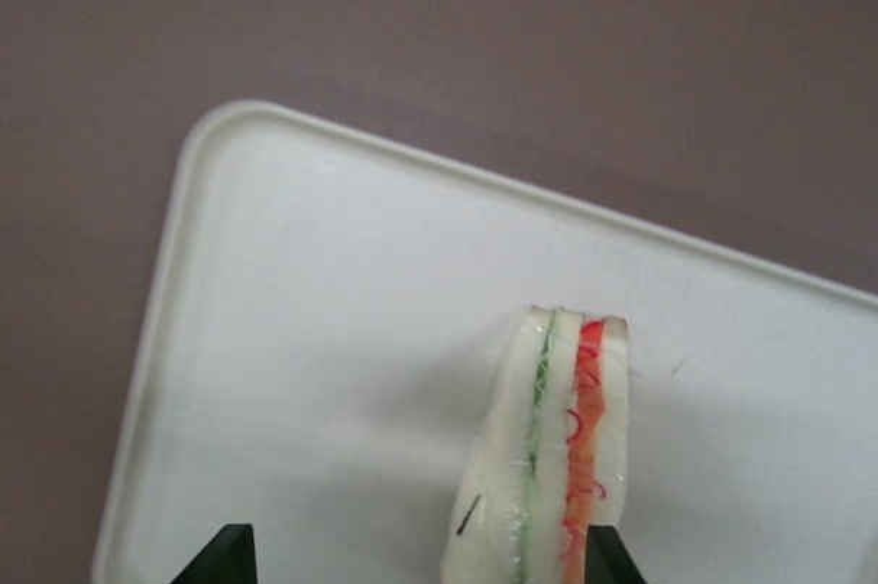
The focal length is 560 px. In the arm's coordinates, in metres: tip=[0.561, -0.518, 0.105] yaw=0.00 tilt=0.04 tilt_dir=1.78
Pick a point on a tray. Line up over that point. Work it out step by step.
Tray: pixel (290, 362)
Where the gripper would land: (442, 434)
Error right in the image ≈ -0.072 m
Error up in the image ≈ 0.036 m
Image right, in the arm's axes = (cos(yaw), sin(yaw)) = (cos(0.00), sin(0.00)) = (1.000, 0.000)
Image up, in the arm's axes = (-sin(yaw), cos(yaw)) = (0.000, 1.000)
Move = error right × image right + error up × image up = -0.072 × (1.000, 0.000) + 0.036 × (0.000, 1.000) = (-0.072, 0.036) m
Goal = tip + move = (0.561, -0.518) + (-0.072, 0.036) = (0.489, -0.482) m
Distance to move = √((-0.072)² + 0.036²) = 0.080 m
Already lined up (within 0.02 m)? 0.080 ≥ 0.02, so no
